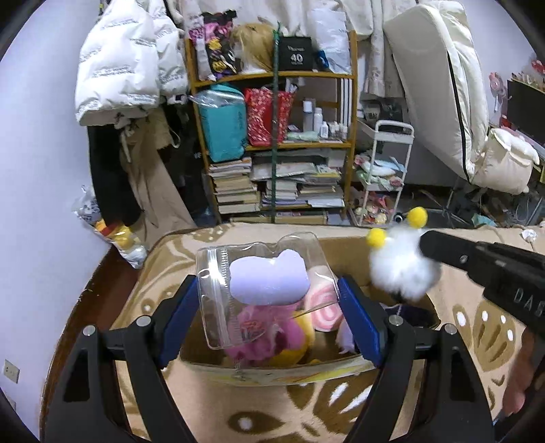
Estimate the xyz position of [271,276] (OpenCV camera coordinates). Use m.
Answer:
(0.001, 0.027, 0.102)

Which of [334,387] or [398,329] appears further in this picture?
[334,387]

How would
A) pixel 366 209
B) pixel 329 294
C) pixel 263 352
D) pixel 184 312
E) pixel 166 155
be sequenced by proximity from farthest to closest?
pixel 366 209
pixel 166 155
pixel 263 352
pixel 329 294
pixel 184 312

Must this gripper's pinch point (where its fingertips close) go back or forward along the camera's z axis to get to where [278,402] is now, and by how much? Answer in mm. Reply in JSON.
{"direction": "forward", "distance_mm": 49}

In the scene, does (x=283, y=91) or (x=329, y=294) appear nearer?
(x=329, y=294)

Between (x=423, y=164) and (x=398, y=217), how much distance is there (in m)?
0.518

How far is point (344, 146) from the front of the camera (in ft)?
2.813

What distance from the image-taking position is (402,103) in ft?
2.760

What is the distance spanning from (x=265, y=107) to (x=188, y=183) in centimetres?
53.7

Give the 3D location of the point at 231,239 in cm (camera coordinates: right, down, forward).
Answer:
(-7.9, 3.6, 43.6)

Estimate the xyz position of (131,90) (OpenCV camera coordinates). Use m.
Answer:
(-0.387, -0.366, 0.405)

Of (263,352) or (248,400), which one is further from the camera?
(248,400)

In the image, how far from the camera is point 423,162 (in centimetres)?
112.1

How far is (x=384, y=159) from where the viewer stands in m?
0.863

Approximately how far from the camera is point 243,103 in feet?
2.436

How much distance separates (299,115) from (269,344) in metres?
1.012

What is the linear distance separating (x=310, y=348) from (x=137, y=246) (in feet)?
3.121

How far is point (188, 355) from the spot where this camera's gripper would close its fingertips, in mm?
112

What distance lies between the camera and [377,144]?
930 mm

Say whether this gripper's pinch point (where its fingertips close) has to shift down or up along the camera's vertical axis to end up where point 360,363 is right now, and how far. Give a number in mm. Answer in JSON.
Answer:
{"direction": "down", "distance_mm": 93}

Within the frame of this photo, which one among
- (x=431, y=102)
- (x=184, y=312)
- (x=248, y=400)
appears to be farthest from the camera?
(x=431, y=102)

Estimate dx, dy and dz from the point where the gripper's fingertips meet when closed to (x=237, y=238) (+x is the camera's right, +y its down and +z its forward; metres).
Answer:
(-0.068, 0.000, 0.308)

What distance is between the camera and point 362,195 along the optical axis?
1.086m

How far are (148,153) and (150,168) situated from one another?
0.069 m

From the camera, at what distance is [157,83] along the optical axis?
47.7 centimetres

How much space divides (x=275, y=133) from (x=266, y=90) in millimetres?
189

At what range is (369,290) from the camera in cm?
29.4
